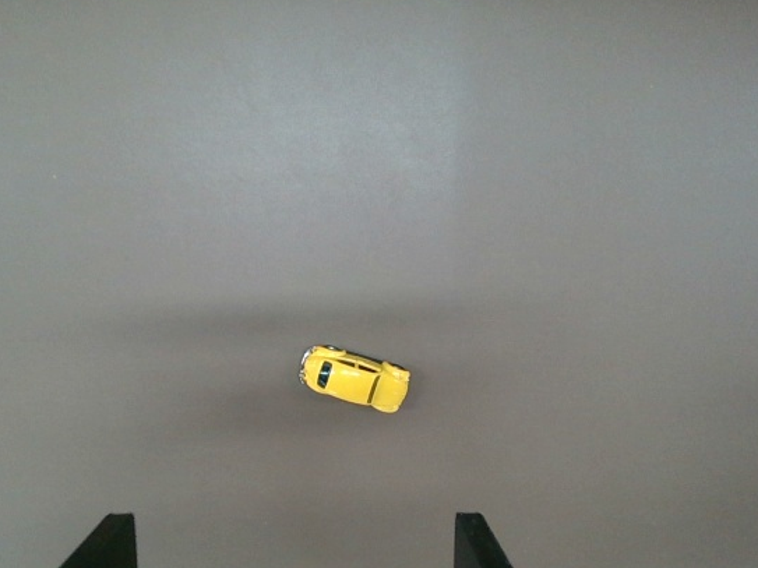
Q: How far do the fingertips need to slide left or right to match up with the yellow beetle car (inches)? Tell me briefly.
A: 1.0 in right.
Q: distance camera the yellow beetle car
(Unit: inches) Tell me briefly.
A: Looks like 20.3 in.
